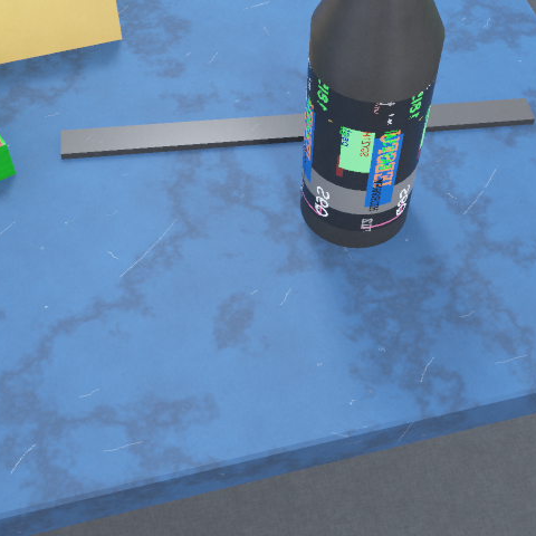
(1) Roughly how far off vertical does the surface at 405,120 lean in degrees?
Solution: around 0°
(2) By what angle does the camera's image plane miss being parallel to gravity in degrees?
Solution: around 53°
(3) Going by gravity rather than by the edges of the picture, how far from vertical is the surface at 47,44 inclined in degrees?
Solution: around 0°
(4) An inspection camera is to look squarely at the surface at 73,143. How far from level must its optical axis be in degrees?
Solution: around 90°
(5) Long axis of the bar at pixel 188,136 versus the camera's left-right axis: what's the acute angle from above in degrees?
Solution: around 7°
